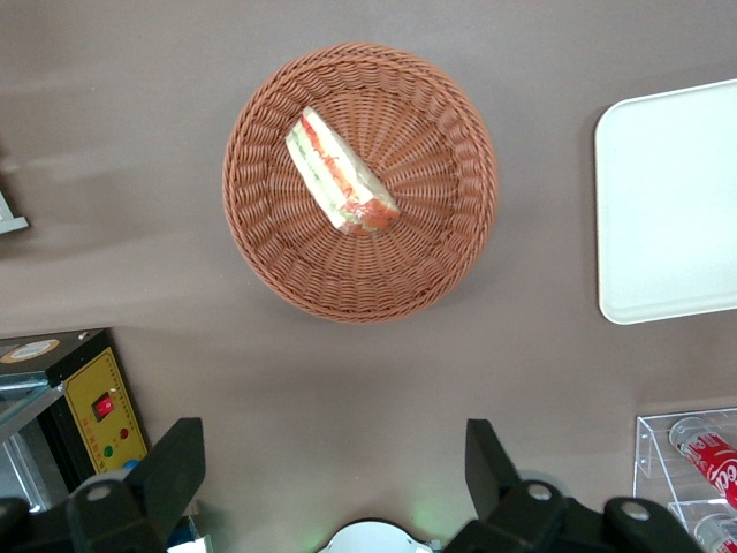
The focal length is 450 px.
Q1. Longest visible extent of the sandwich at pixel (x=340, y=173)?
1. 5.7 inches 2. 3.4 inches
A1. 1.

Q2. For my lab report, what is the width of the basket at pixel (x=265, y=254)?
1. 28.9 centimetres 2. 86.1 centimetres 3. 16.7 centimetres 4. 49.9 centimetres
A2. 1.

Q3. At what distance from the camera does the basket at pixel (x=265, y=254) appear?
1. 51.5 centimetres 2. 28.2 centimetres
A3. 1.

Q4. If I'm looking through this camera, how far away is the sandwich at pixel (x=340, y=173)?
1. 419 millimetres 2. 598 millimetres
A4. 1.

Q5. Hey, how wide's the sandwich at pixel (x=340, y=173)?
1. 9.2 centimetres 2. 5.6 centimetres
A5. 2.

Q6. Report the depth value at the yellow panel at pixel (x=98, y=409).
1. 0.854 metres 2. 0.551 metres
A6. 2.

